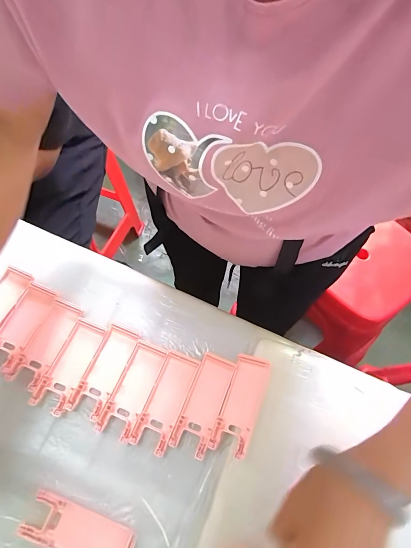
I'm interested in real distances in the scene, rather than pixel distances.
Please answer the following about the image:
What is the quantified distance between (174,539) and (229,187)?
0.33 meters

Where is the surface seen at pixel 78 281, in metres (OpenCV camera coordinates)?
(-0.163, 0.010, 0.424)

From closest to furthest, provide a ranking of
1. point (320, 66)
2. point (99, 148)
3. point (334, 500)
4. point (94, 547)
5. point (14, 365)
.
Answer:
point (320, 66) < point (334, 500) < point (94, 547) < point (14, 365) < point (99, 148)

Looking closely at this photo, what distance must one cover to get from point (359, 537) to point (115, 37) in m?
0.35

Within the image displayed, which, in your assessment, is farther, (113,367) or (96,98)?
(113,367)

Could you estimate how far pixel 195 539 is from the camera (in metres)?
0.30

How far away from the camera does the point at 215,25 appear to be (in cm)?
19.0

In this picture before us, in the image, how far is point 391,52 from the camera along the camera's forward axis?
0.17 meters

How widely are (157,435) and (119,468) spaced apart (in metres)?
0.05

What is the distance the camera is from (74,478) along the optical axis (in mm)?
328

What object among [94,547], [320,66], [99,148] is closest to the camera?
[320,66]

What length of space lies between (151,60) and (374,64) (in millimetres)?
127

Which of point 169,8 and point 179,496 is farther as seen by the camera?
point 179,496

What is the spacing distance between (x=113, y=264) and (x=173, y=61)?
0.27 m

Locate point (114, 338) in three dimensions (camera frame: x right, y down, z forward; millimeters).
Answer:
(-109, 77, 392)

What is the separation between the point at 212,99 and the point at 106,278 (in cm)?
27.3

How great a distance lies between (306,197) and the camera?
0.25 meters

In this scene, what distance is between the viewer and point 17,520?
0.988 ft

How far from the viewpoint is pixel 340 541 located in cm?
21.4

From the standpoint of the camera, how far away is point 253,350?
1.294ft

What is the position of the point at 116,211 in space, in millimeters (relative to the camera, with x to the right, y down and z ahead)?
(-377, -264, 1411)

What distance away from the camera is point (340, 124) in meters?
0.20
